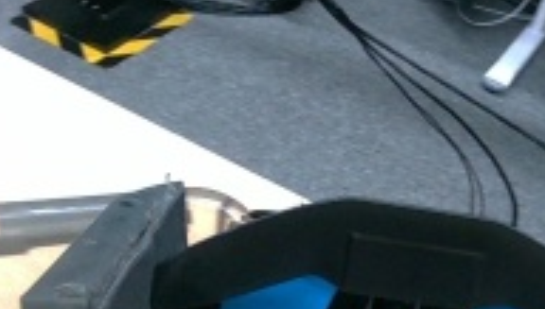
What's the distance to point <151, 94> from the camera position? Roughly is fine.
1.5 metres.
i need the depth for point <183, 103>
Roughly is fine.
1.5 metres.
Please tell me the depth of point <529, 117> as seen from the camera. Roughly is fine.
1.5 metres.
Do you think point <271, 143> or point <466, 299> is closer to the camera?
Point <466, 299>.
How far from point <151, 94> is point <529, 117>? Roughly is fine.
1.0 metres.
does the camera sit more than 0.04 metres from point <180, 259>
Yep.
